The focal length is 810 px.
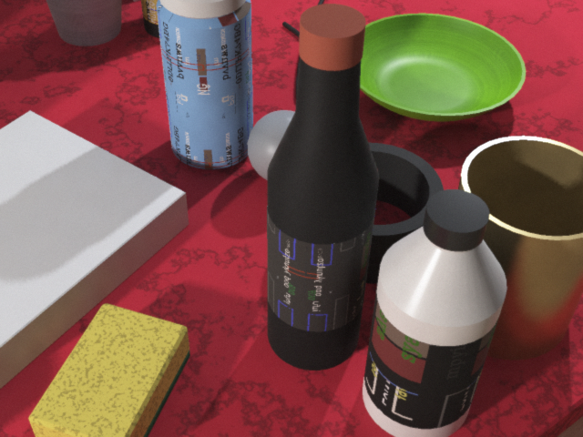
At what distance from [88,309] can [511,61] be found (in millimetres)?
424

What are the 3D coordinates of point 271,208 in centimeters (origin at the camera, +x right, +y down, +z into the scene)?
(-1.0, -0.6, 43.1)

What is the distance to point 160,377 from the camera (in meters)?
0.468

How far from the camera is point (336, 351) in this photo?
498mm

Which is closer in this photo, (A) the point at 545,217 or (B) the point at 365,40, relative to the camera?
(A) the point at 545,217

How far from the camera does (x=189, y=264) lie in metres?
0.569

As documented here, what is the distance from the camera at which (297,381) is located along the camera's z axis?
501 mm

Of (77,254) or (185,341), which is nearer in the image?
(185,341)

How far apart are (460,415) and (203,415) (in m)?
0.151

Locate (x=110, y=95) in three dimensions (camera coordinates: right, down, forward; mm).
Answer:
(-159, -109, 709)

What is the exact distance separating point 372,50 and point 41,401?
1.444 ft

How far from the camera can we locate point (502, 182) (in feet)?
1.721

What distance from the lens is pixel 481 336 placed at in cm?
41.0

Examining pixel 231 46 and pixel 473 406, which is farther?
pixel 231 46

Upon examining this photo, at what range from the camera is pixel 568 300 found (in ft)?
1.590

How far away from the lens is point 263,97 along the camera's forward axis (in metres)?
0.711

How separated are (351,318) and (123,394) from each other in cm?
13.9
